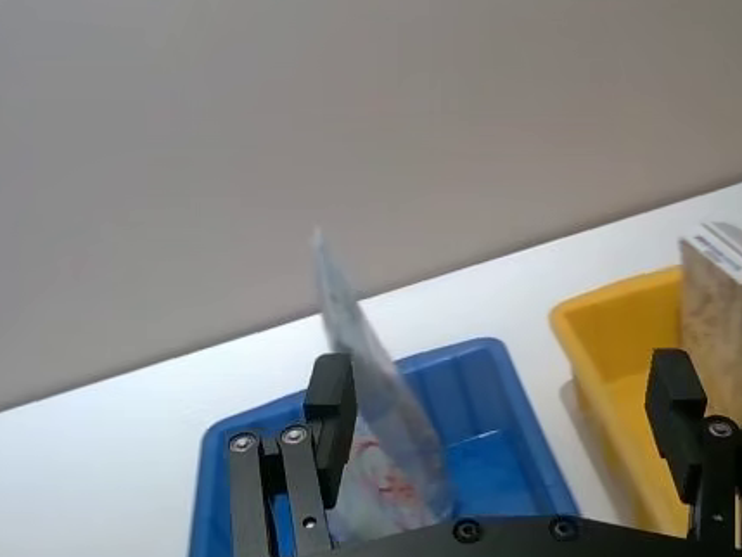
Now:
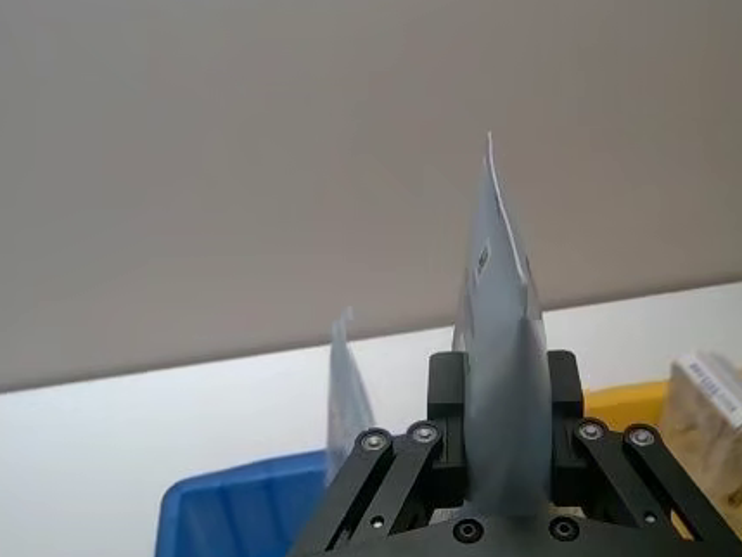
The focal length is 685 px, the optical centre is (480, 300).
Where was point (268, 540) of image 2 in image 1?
hidden
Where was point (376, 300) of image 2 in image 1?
[400, 247]
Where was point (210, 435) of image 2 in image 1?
[260, 395]
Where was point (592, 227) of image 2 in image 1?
[603, 137]
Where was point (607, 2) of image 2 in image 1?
out of view
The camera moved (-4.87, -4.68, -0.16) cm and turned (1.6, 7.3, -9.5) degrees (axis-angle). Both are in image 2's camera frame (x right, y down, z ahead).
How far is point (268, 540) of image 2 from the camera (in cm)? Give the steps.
Same point in image 1: hidden, so can't triangulate
Depth ≈ 39.5 cm
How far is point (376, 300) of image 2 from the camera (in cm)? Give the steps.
Same point in image 1: (400, 247)
Lens distortion: small
With the camera's turn undone = (400, 247) rotated by (-1.6, -7.3, 9.5) degrees = (319, 245)
Shift in x = 319 - 376 = -57 px
Pixels from centre = 319 - 480 = -161 px
Depth = (focal length · move right - pixels from centre · move ahead) / shift = (685 · (-4.87) - (-161) · (-0.16)) / (-57) = (-3335.95 - 25.76) / (-57) = -3361.71 / (-57) = 59.0 cm
